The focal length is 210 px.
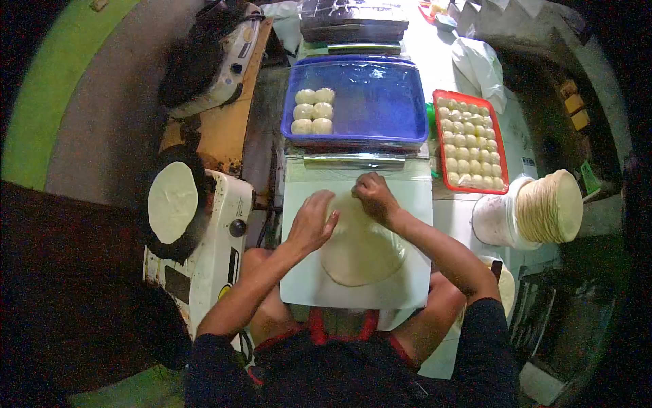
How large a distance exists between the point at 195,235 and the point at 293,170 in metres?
0.325

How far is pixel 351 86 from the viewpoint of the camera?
48.2 centimetres

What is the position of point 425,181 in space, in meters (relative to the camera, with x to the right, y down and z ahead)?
(0.276, -0.060, 0.495)

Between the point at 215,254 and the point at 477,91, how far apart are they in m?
1.573

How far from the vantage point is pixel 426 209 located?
0.491 meters

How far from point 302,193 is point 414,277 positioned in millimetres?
361

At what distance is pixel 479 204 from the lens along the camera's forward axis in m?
0.822

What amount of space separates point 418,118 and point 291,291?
1.759 feet

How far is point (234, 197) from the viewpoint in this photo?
1.728 ft

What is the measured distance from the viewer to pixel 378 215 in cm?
44.5

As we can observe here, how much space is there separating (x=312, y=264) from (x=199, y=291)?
1.073 ft

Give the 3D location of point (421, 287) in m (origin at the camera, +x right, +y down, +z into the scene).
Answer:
(0.258, 0.210, 0.456)

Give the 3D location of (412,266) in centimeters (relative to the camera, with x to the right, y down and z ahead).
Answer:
(23.3, 15.7, 47.5)

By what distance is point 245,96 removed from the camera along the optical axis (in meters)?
0.647

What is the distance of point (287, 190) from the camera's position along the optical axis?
0.547 meters

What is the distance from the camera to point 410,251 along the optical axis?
1.597 ft

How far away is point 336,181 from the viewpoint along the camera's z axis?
1.767ft

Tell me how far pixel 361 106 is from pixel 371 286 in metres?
0.446
